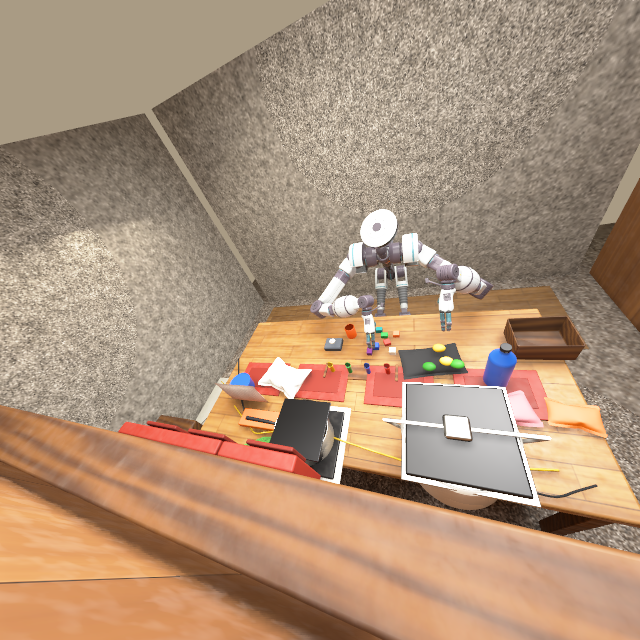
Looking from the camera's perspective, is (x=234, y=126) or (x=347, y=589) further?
(x=234, y=126)

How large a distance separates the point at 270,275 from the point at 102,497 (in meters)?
3.071

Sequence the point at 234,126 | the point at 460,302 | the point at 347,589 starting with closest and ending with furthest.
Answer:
the point at 347,589, the point at 234,126, the point at 460,302

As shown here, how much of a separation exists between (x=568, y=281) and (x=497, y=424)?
2500mm

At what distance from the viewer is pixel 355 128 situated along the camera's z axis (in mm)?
1964

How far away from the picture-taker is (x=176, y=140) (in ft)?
7.756

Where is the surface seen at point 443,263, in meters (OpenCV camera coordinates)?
(0.810, -0.371, 1.549)

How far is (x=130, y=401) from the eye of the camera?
2032mm

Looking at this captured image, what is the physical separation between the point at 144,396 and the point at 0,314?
1.072m

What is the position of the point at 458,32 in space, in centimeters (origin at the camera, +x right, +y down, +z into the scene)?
(87.7, -182.1, 149.6)

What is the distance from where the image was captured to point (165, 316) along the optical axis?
7.702 feet

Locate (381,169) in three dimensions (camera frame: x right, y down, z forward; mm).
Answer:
(555, -1358, 2131)

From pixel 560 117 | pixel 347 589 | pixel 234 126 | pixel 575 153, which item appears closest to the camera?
pixel 347 589

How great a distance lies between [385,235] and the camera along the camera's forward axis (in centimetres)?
149.5

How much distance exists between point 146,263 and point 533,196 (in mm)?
3485

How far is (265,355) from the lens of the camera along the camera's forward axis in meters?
1.922

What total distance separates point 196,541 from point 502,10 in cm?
275.0

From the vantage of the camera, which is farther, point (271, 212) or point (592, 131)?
point (271, 212)

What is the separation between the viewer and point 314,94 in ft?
6.136

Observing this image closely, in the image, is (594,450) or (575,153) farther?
(575,153)

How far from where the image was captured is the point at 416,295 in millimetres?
2882

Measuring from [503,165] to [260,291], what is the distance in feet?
11.340

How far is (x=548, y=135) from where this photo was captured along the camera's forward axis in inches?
68.14
